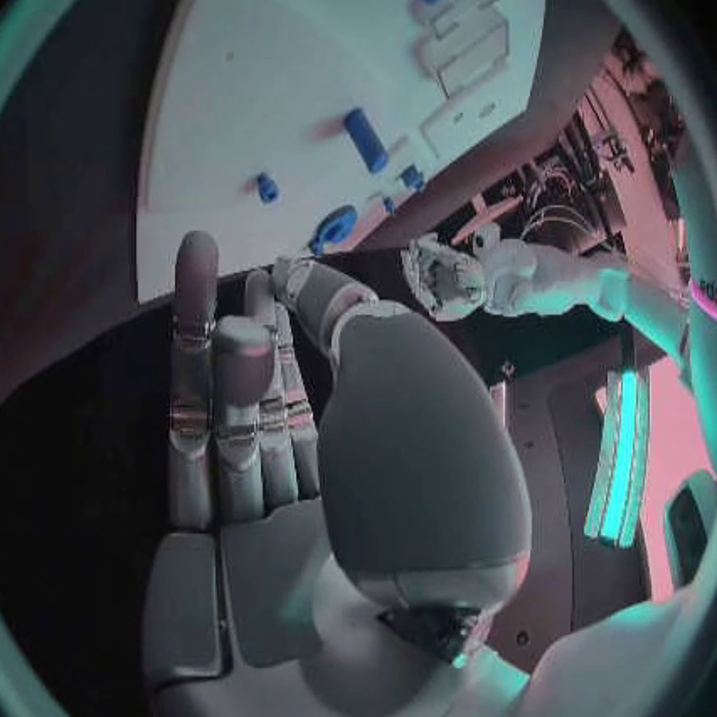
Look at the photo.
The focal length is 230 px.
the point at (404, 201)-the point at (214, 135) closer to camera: The point at (214, 135).
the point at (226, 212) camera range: 0.141m.
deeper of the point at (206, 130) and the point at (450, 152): The point at (450, 152).
